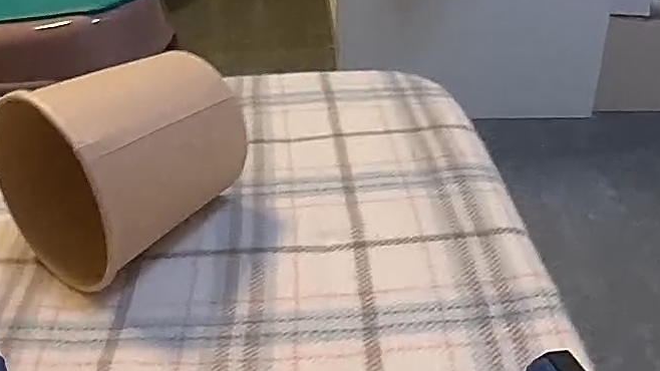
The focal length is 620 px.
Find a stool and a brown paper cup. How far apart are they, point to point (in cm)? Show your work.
Stool: at (19, 33), depth ≈ 71.6 cm
Brown paper cup: at (103, 160), depth ≈ 21.7 cm
Offset across the image ≈ 30.2 cm
Depth offset = 71.6 - 21.7 = 49.9 cm
Distance = sqrt(offset across the image^2 + depth offset^2) = sqrt(30.2^2 + 49.9^2) = 58.3 cm
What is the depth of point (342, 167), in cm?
32.2
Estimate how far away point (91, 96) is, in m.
0.232
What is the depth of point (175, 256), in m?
0.274
